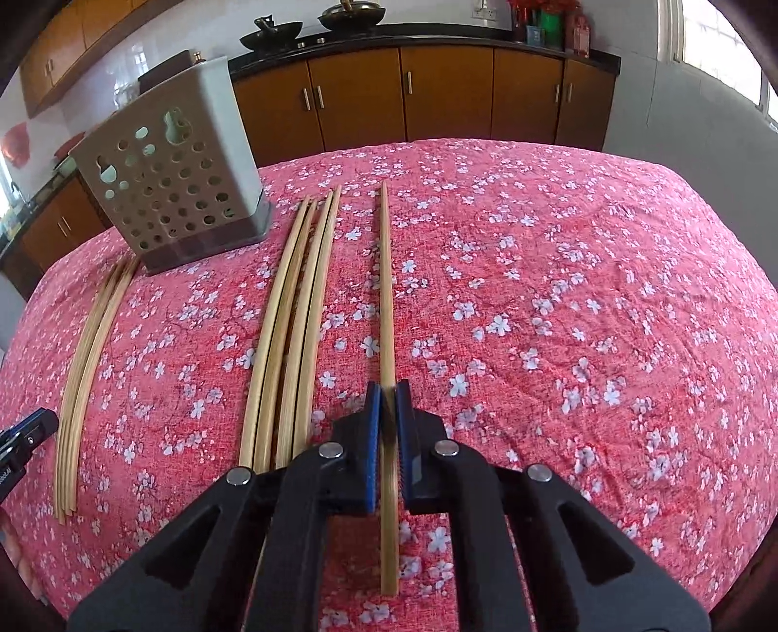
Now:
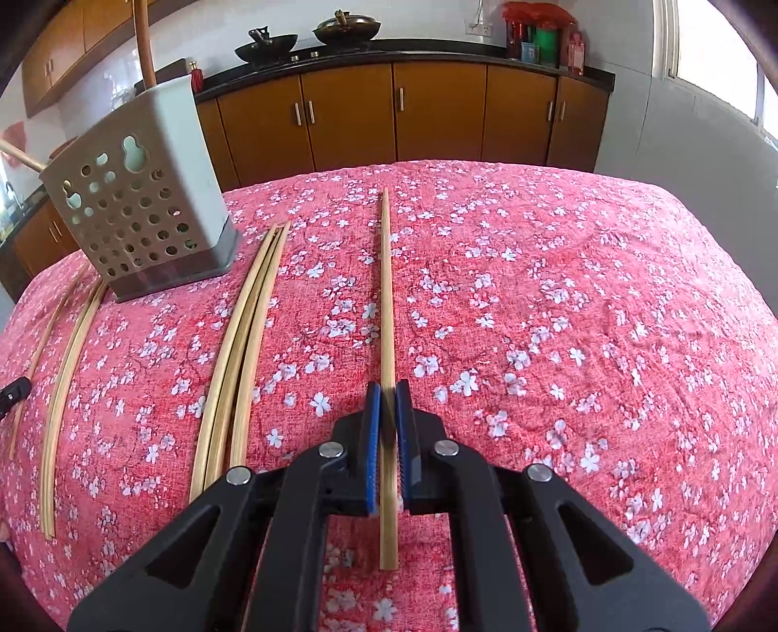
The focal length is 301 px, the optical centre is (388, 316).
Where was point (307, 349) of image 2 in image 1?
[353, 300]
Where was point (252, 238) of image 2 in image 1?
[285, 209]
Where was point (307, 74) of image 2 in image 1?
[314, 60]
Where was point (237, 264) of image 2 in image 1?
[273, 232]
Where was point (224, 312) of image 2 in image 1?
[266, 273]
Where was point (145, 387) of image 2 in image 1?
[188, 347]
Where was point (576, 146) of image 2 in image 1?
[584, 126]
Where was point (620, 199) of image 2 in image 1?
[627, 176]
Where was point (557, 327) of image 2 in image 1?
[575, 281]
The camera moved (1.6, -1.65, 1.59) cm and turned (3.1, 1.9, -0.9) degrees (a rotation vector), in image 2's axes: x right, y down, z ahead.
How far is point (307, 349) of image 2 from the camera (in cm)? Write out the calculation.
Match in image 1: (353, 300)
Lens distortion: small
Corrected for the turn = (353, 300) rotated by (-3.1, -1.9, 0.9) degrees = (343, 316)
Disparity in x = 343 - 307 = 36 px
Pixels from centre = 343 - 388 = -45 px
Depth = (focal length · move right - pixels from centre · move ahead) / disparity = (301 · 1.6 - (-45) · 1.59) / 36 = (481.6 - (-71.55)) / 36 = 553.15 / 36 = 15.4 cm
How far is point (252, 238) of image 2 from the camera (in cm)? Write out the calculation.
Match in image 1: (285, 209)
Lens distortion: too large to triangulate
Estimated depth ≈ 21.7 cm
